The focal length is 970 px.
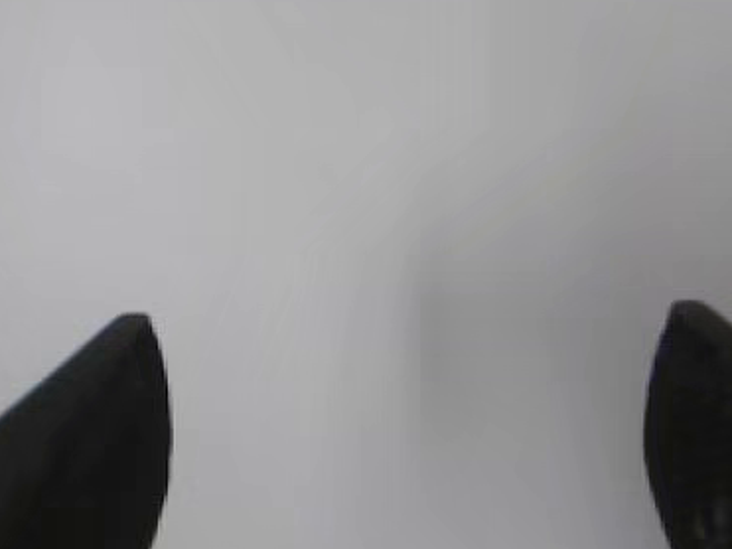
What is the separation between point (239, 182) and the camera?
0.269 meters

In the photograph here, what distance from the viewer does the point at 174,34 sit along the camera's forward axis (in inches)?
10.28

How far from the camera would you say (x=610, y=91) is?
0.872 ft

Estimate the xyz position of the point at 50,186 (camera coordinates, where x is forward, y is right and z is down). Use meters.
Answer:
(0.269, -0.086, -0.024)

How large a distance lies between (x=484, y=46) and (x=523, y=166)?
36 millimetres

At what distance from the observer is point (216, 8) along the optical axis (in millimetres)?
260

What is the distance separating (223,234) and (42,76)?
0.064 metres

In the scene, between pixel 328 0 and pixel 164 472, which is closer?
pixel 164 472

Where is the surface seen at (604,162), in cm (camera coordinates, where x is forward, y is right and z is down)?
(26.9, 6.8, -3.1)

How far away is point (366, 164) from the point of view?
0.882 ft

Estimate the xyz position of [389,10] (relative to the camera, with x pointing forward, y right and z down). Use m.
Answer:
(0.261, 0.006, -0.072)

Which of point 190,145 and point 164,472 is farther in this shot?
point 190,145

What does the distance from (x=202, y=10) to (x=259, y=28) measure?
0.016 meters

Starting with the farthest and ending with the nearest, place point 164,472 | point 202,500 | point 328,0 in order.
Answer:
1. point 202,500
2. point 328,0
3. point 164,472

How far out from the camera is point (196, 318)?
27.7 cm

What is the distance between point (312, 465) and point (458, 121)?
0.352 ft

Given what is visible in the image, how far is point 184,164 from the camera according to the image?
0.268 m

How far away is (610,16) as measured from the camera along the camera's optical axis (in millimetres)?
262

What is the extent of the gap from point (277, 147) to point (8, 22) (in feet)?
0.253

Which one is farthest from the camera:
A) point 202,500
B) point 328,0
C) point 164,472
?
point 202,500

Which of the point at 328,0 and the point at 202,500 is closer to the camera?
the point at 328,0

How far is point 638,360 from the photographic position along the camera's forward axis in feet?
0.921

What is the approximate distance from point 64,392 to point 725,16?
0.225m
